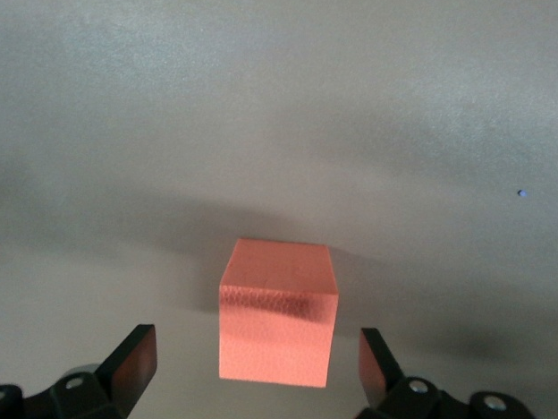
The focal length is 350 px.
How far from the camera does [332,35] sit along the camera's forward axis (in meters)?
0.190

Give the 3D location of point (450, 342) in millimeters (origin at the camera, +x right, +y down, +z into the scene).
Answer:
(124, 96, 247)

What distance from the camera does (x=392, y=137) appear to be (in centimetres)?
20.5

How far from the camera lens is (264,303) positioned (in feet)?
0.574

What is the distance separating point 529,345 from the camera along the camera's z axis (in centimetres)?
24.3

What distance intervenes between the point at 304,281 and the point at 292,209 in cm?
5.6

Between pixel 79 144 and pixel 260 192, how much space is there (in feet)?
0.389

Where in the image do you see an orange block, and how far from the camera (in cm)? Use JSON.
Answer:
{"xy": [277, 322], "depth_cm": 17.8}

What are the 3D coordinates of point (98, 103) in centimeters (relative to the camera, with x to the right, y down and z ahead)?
(-10.9, -6.4, 20.9)

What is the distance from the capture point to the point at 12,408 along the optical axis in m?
0.094

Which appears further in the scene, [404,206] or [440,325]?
[440,325]

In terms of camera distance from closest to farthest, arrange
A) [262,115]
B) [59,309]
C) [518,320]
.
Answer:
[262,115] < [518,320] < [59,309]

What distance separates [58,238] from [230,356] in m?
0.151

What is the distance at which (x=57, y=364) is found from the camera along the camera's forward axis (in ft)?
0.907

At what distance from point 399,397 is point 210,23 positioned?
0.644 feet

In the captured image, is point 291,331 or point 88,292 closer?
point 291,331

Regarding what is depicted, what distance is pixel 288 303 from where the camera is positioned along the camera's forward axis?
17.4 cm

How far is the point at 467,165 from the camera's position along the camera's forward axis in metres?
0.207
